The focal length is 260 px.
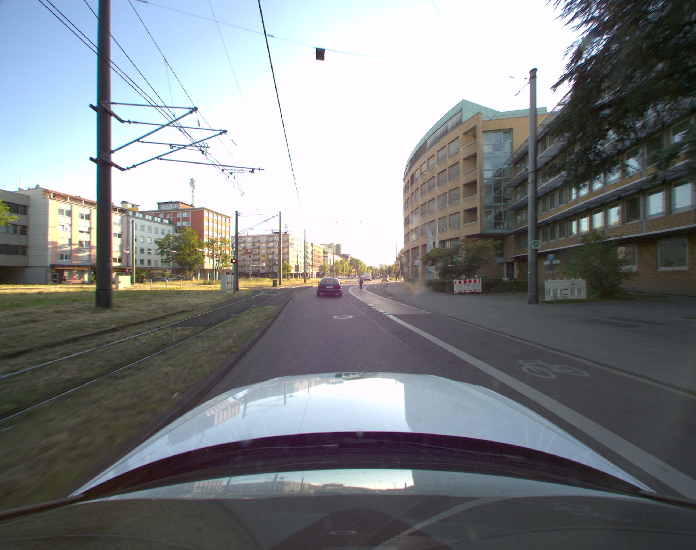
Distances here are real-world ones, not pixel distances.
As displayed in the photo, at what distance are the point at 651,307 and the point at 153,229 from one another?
90.8 meters

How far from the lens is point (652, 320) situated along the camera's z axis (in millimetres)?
7511

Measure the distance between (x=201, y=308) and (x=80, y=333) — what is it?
553 centimetres

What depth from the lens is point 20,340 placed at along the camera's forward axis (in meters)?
5.17

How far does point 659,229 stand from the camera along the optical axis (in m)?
13.7

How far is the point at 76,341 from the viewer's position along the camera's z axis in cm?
583

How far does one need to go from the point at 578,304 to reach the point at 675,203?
9885mm

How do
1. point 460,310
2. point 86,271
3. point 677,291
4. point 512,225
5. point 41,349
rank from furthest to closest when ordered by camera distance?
point 86,271
point 512,225
point 677,291
point 460,310
point 41,349

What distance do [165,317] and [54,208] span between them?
222 ft

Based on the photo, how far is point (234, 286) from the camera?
19323 millimetres

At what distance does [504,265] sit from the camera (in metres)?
38.3

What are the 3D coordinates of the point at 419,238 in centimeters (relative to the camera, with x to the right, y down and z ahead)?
(1196, -629, 4685)

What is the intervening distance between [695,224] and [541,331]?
504 inches

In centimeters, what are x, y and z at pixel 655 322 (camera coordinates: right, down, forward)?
(831, 134, 714)

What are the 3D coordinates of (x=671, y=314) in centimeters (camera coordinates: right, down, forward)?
(1026, 130, 838)

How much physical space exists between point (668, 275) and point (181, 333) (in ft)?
78.4

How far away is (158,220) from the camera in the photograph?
72.2m

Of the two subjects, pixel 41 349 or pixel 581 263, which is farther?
pixel 581 263

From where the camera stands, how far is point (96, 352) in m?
4.98

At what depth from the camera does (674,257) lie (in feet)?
52.0

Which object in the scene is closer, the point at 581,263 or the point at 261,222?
the point at 581,263

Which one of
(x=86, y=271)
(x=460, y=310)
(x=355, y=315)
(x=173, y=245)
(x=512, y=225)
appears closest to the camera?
(x=355, y=315)
